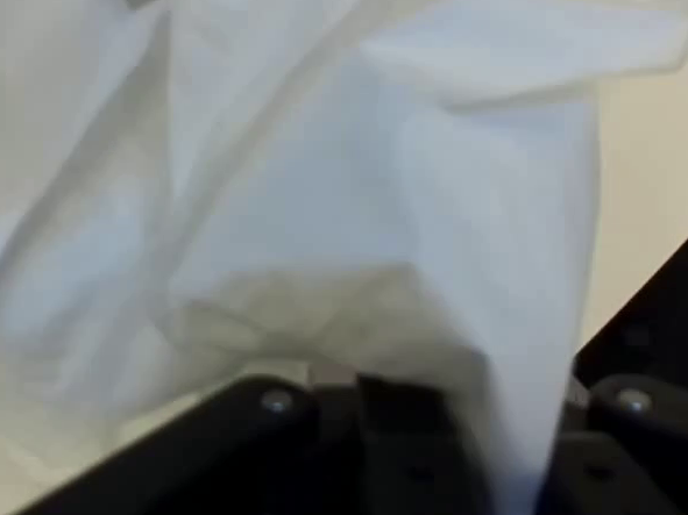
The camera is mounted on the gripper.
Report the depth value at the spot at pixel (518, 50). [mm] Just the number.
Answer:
128
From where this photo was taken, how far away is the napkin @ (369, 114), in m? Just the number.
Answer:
0.123
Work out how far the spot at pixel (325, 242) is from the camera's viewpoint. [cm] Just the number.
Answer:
12.4
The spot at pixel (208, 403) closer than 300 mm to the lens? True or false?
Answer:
true
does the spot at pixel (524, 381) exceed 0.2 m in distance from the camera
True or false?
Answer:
false
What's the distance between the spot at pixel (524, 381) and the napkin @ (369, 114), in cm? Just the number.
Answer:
4.3
